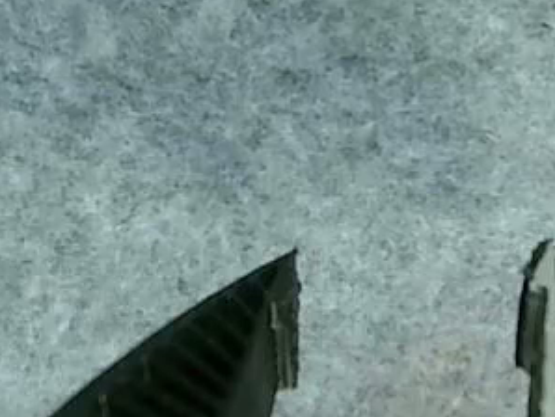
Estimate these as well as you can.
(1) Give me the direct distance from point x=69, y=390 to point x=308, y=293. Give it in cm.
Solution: It comes to 4.5 cm.
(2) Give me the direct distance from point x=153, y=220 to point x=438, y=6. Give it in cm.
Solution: It comes to 5.9 cm.
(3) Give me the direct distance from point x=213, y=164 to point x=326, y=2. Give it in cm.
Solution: It comes to 3.2 cm.
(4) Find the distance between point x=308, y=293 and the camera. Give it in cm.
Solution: The depth is 14.4 cm.
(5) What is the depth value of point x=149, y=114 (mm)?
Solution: Estimated at 138 mm.
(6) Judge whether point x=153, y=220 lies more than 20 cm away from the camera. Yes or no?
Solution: no
